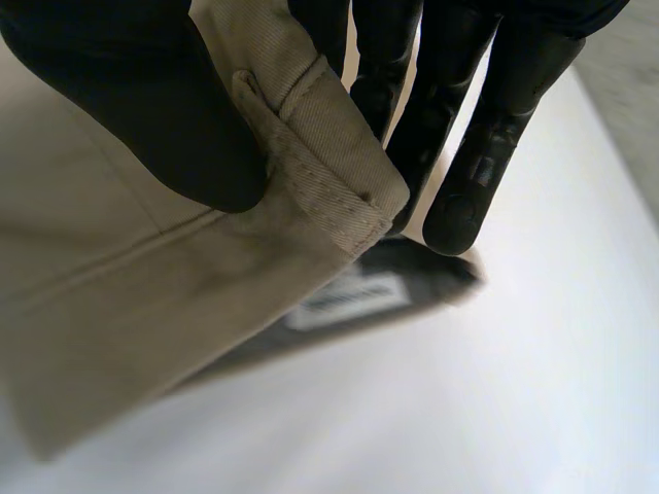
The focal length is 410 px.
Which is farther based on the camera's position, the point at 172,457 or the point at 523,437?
the point at 523,437

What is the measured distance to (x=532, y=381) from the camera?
369 millimetres

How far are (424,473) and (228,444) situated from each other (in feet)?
0.510

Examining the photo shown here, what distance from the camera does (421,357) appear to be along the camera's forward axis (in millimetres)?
330

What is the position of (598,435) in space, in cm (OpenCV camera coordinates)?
(26.4, 18.6, 38.8)

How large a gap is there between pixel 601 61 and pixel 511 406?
50.7cm

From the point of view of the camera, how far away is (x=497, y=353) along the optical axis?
360 mm

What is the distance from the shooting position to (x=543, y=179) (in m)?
0.444

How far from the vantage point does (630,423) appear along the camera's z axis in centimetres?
41.1

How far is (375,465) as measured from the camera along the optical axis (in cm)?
29.8

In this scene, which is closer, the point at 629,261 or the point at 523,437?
the point at 523,437

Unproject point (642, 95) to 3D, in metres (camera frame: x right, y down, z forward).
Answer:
(0.429, -0.201, 0.545)

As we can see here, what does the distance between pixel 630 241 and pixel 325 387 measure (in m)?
0.435

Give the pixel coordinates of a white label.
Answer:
(345, 298)

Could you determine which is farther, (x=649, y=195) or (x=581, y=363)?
(x=649, y=195)

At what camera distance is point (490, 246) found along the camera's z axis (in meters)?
0.389

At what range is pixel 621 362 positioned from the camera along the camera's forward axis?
16.69 inches

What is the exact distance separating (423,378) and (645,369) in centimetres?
29.2
